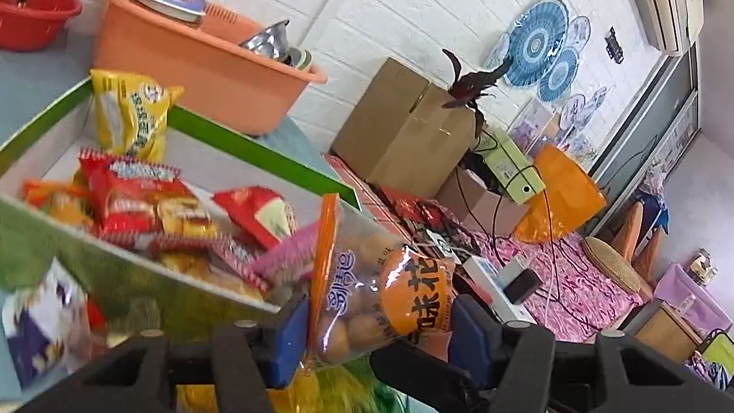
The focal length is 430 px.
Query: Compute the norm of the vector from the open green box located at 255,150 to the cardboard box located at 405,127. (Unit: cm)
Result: 50.3 centimeters
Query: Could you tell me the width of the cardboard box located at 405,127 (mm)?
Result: 273 millimeters
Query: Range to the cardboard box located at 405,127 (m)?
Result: 0.839 meters
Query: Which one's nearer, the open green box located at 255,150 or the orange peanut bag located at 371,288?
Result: The orange peanut bag
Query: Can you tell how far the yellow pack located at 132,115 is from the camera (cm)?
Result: 27.9 centimeters
